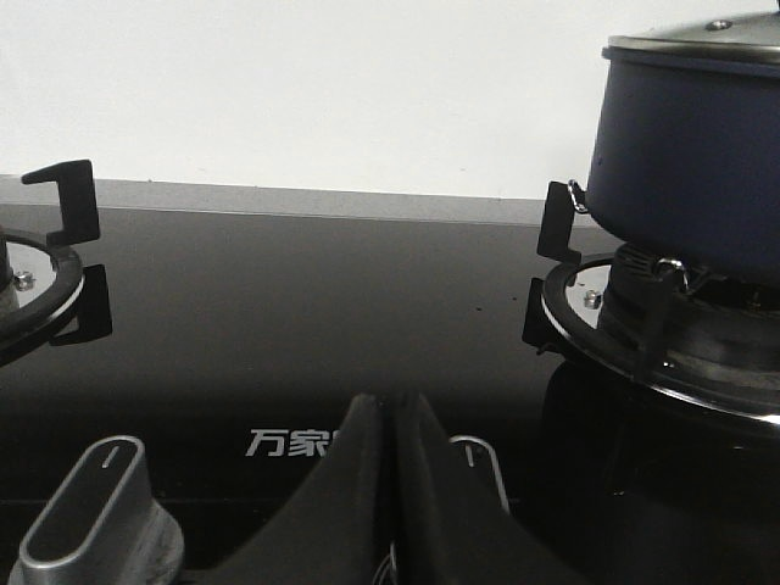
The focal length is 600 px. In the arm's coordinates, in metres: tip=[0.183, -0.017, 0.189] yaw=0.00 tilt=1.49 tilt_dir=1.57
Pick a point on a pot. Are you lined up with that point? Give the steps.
Pot: at (689, 160)
Spot straight below the gripper: below the picture
Error right in the picture ≈ 0.127 m
Error up in the picture ≈ 0.157 m
Picture right, in the arm's axes = (cos(yaw), sin(yaw)) = (cos(0.00), sin(0.00)) = (1.000, 0.000)
Picture up, in the arm's axes = (-sin(yaw), cos(yaw)) = (0.000, 1.000)
Move = error right × picture right + error up × picture up = 0.127 × (1.000, 0.000) + 0.157 × (0.000, 1.000) = (0.127, 0.157) m
Goal = tip + move = (0.183, -0.017) + (0.127, 0.157) = (0.310, 0.140) m
Length of the move = √(0.127² + 0.157²) = 0.202 m
Lined up (within 0.02 m)? 0.202 ≥ 0.02, so no
